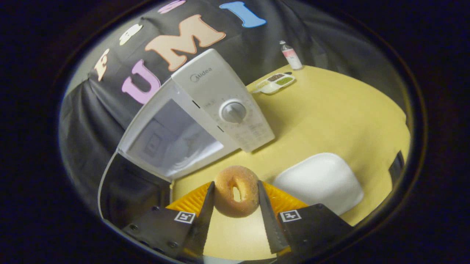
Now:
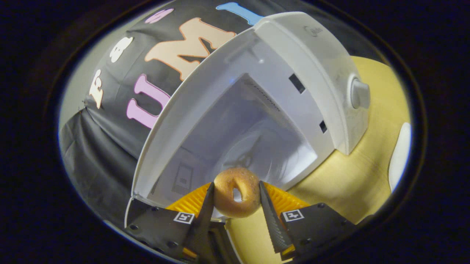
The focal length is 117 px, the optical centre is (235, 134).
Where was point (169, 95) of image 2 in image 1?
[159, 80]
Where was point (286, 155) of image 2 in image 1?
[210, 140]
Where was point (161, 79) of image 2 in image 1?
[154, 65]
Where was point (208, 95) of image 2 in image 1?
[157, 105]
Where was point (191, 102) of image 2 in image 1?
[151, 107]
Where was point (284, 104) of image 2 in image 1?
[190, 111]
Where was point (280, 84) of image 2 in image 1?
[187, 102]
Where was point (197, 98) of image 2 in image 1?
[153, 106]
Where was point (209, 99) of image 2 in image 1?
[157, 107]
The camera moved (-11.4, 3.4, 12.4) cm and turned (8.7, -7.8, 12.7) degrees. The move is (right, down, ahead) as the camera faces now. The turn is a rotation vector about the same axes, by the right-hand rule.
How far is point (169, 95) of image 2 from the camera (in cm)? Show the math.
Same point in image 1: (159, 80)
Lens distortion: too large to triangulate
Depth ≈ 44.9 cm
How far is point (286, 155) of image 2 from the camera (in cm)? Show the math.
Same point in image 1: (210, 140)
Lens distortion: too large to triangulate
Depth ≈ 20.4 cm
